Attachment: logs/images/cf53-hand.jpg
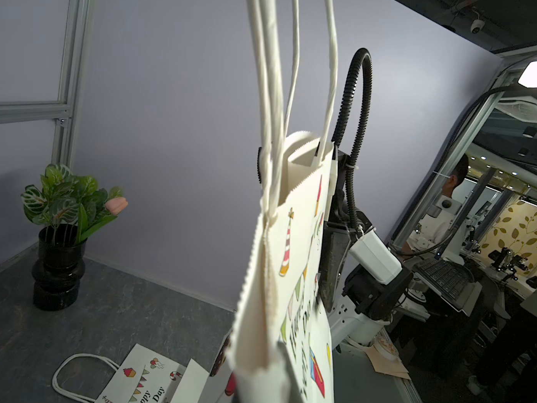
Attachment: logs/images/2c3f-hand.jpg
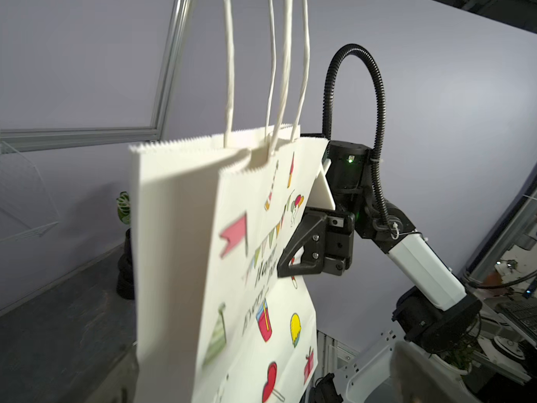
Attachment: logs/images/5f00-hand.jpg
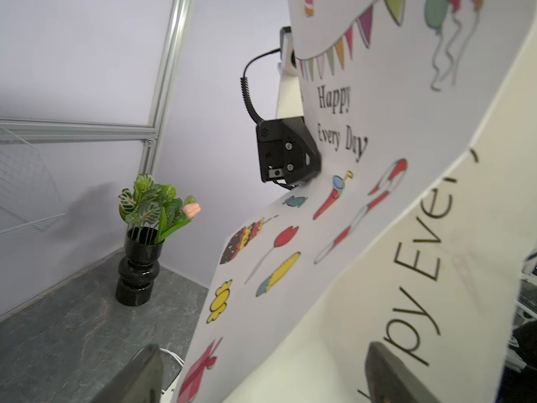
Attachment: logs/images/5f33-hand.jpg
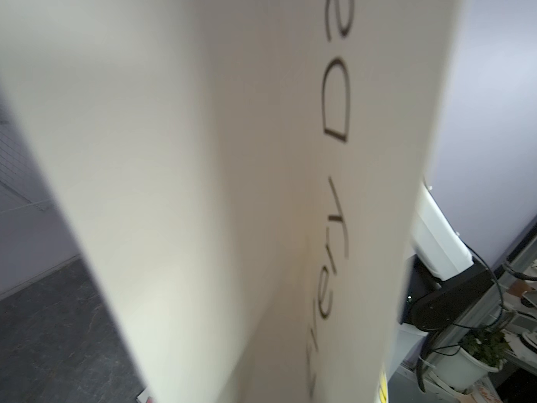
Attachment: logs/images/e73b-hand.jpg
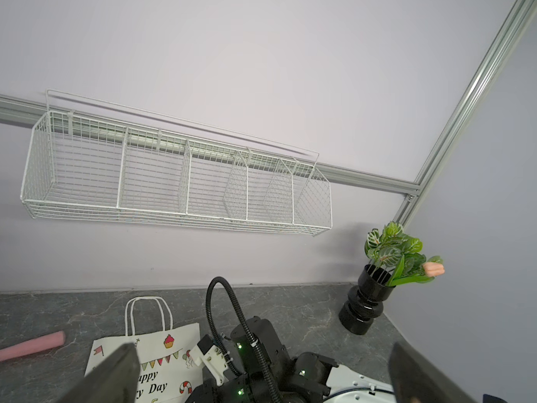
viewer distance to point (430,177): 33.8 in
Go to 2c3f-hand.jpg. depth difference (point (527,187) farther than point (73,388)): 23.2 in
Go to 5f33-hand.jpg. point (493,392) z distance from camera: 32.7 in
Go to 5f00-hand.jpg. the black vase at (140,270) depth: 25.7 in
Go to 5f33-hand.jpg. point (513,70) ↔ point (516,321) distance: 22.7 in
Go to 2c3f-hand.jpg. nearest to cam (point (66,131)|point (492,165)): point (66,131)
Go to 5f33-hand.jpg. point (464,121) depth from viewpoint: 24.5 in
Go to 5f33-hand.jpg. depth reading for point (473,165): 25.2 in
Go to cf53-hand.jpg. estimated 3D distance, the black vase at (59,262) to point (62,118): 14.2 in
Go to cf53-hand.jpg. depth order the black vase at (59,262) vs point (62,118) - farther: point (62,118)
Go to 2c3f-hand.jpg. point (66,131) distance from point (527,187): 43.0 in
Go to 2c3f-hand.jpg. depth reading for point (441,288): 16.5 in
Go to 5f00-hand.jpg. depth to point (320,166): 8.8 in
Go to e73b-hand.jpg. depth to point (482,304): 27.2 in
